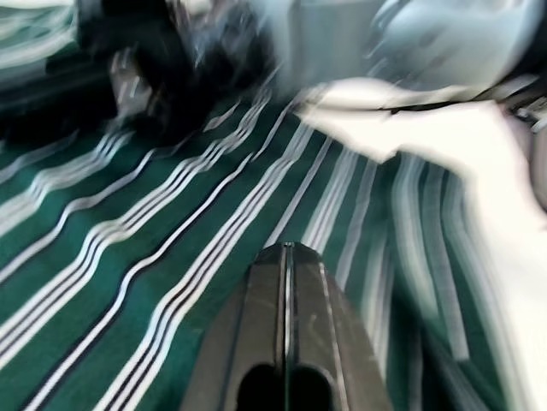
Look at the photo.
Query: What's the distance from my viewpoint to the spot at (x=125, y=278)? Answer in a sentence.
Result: From the viewpoint of this photo, the spot at (x=125, y=278) is 0.12 m away.
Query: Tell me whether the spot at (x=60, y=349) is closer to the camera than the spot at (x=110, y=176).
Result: yes
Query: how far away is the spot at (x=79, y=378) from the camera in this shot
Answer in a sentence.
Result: Relative to the camera, the spot at (x=79, y=378) sits at a depth of 0.11 m.
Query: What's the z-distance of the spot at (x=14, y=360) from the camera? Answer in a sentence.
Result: The spot at (x=14, y=360) has a depth from the camera of 0.10 m.
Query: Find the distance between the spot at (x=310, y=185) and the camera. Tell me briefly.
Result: The camera depth at the spot at (x=310, y=185) is 0.18 m.
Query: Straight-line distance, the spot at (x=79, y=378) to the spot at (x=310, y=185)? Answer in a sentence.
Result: The spot at (x=79, y=378) and the spot at (x=310, y=185) sit about 0.16 m from each other.
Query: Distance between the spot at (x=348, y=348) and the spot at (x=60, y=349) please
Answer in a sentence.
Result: Between the spot at (x=348, y=348) and the spot at (x=60, y=349), the distance is 0.12 m.
